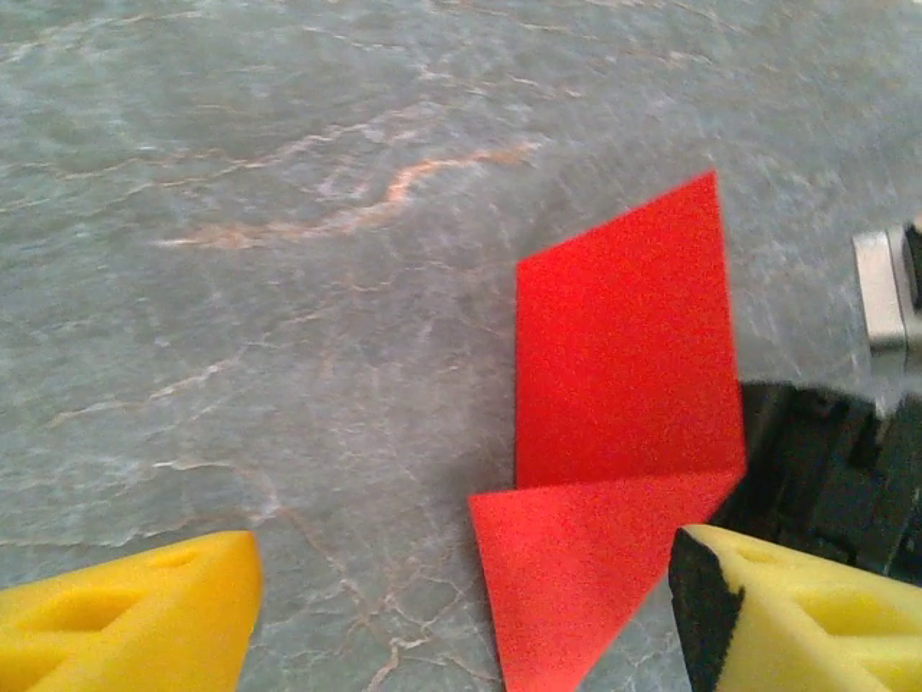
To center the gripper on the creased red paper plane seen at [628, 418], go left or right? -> Right.
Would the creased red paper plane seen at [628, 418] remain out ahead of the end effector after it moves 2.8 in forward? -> Yes.
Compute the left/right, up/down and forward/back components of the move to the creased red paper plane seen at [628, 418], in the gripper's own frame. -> Right 2.2 in, down 1.3 in, forward 3.7 in.
